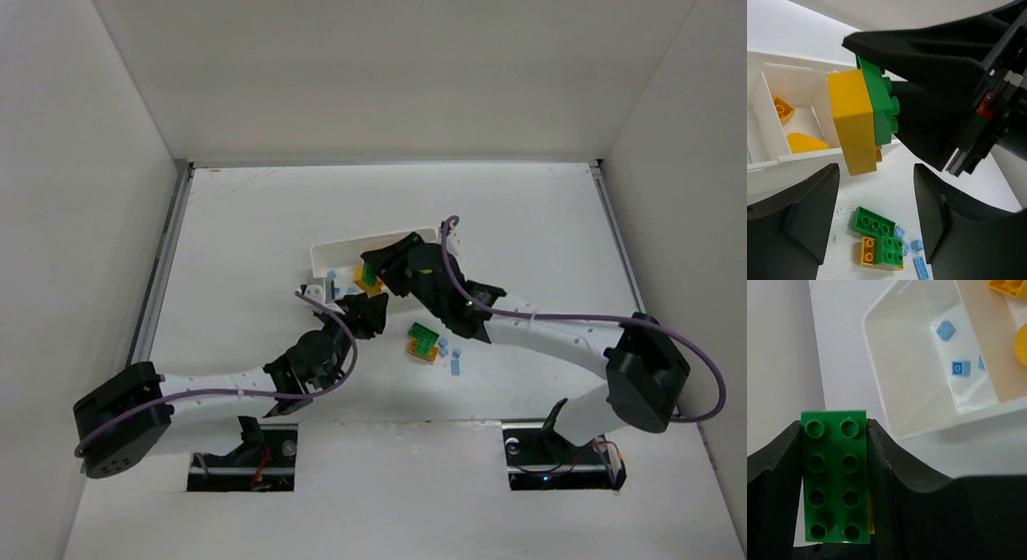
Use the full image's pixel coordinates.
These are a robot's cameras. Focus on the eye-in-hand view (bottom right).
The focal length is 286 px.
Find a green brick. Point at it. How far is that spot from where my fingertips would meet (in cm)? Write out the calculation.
Where the fingertips would meet: at (836, 425), depth ≈ 14.9 cm
Green brick: at (836, 477), depth ≈ 13.4 cm
Forward = object depth - fingertip depth = 13.4 - 14.9 = -1.5 cm
Right of the fingertips ≈ 0.0 cm
Down from the fingertips ≈ 2.2 cm
Straight-line distance = √(forward² + right² + down²) = √((-1.5)² + 0.0² + 2.2²) = 2.7 cm
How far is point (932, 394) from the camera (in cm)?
31.9
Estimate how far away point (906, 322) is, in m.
0.332
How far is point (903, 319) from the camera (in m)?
0.327
